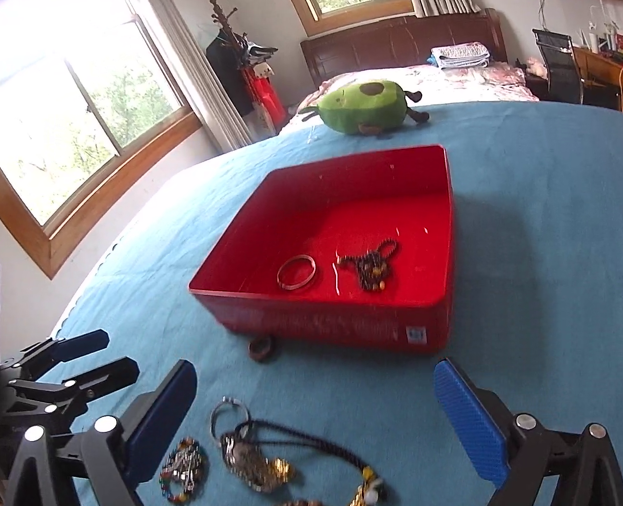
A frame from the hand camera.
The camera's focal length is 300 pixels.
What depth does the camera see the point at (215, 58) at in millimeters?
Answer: 1835
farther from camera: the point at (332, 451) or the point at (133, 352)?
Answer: point at (133, 352)
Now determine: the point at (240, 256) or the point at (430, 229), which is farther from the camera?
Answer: point at (240, 256)
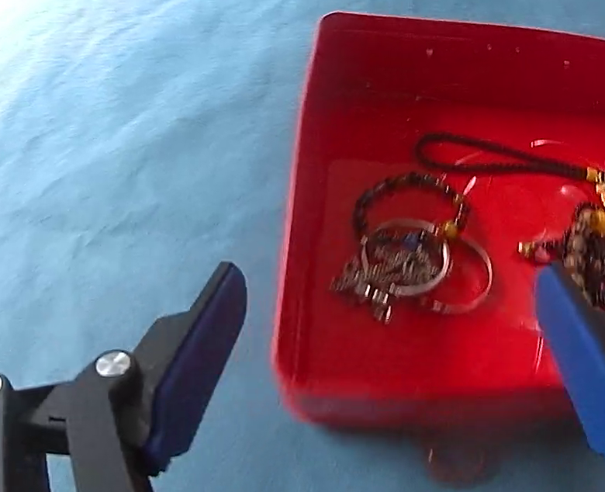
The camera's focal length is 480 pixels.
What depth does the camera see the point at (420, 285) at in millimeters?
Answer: 235
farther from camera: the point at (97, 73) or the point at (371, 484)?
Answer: point at (97, 73)
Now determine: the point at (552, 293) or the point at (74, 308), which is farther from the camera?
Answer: point at (74, 308)
